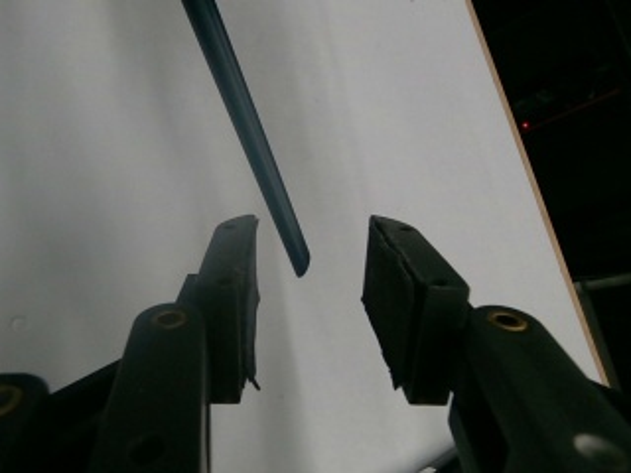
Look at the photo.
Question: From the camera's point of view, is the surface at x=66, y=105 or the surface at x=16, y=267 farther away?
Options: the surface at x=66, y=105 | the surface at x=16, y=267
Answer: the surface at x=66, y=105

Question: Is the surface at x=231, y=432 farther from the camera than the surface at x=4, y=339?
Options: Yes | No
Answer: Yes

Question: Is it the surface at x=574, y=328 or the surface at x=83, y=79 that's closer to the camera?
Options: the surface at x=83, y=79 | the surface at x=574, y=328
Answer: the surface at x=83, y=79

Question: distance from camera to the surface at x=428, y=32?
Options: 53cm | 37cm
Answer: 37cm

